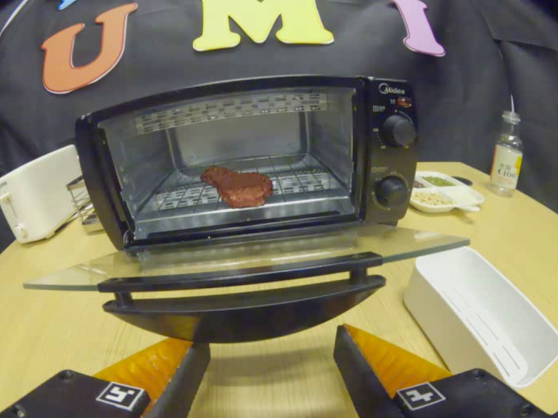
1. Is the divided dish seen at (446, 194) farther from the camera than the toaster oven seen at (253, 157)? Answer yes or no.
No
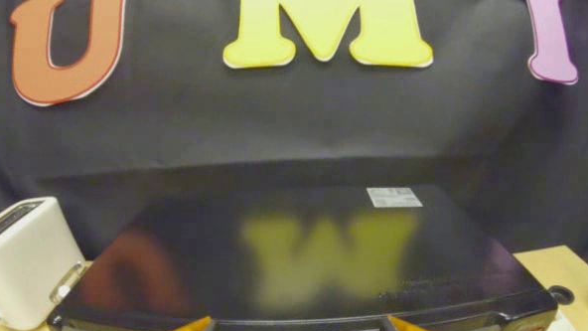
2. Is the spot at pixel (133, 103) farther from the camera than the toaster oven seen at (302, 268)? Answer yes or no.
Yes
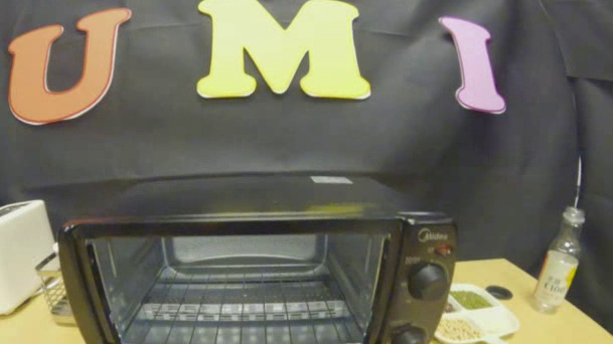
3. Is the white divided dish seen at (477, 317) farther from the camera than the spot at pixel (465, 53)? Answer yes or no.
No
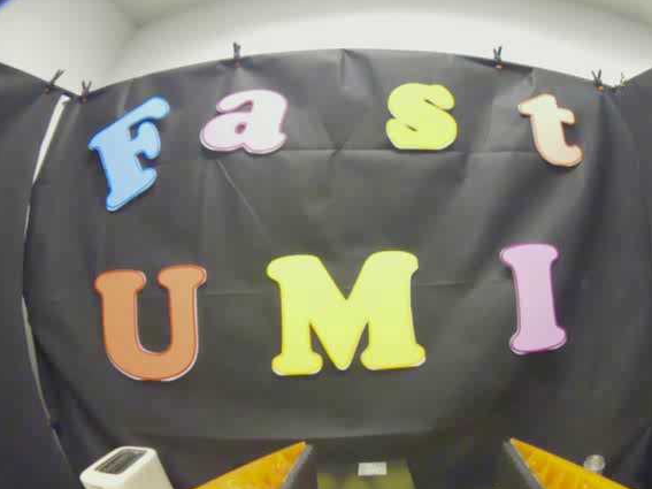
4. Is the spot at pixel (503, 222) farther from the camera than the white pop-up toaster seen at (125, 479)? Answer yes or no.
Yes
